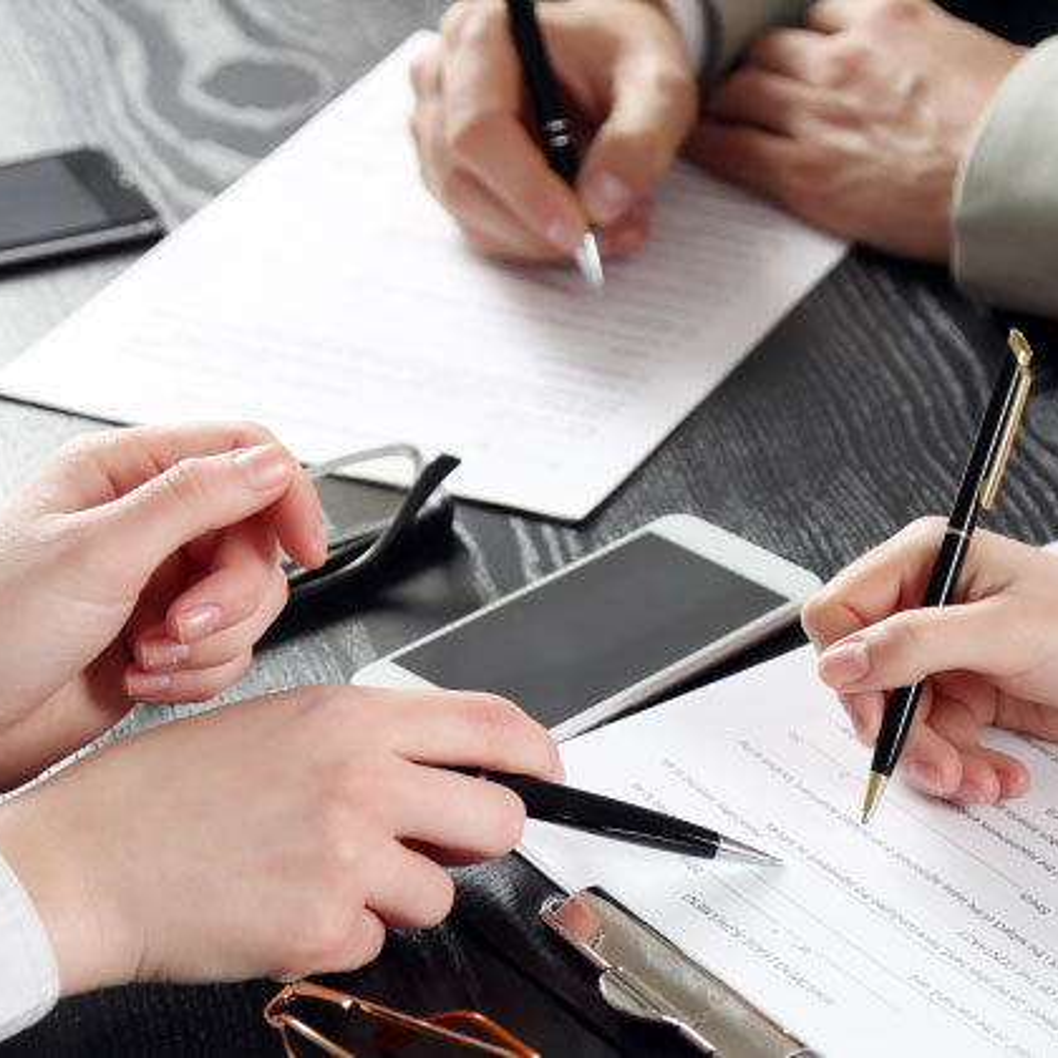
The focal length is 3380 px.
Operator: Depth of the ballpoint pen near (x=958, y=545) from the viewer?
1. 227 centimetres 2. 48 centimetres 3. 136 centimetres 4. 81 centimetres
Robot: 4
Operator: camera distance: the white smartphone near (x=610, y=625) less than the spot at (x=575, y=167)?
1. No 2. Yes
Robot: 2
Operator: Range to the eyeglasses near (x=369, y=535)?
1. 24 centimetres 2. 88 centimetres 3. 171 centimetres 4. 46 centimetres
Robot: 2
Operator: which is nearer, the pen clip near (x=1011, y=416) or the white paper document near (x=426, y=321)
1. the pen clip 2. the white paper document
Robot: 1
Operator: Distance from camera: which is greater, the spot at (x=328, y=31) or the spot at (x=424, y=522)?
1. the spot at (x=328, y=31) 2. the spot at (x=424, y=522)
Robot: 1
Operator: Quick check: how far is the white paper document near (x=426, y=321) from the pen clip near (x=1011, y=416)?
1. 41 centimetres 2. 26 centimetres
Robot: 2
Operator: What's the z-distance of the spot at (x=525, y=437) from the camera?
1. 62 centimetres 2. 144 centimetres 3. 95 centimetres
Robot: 3
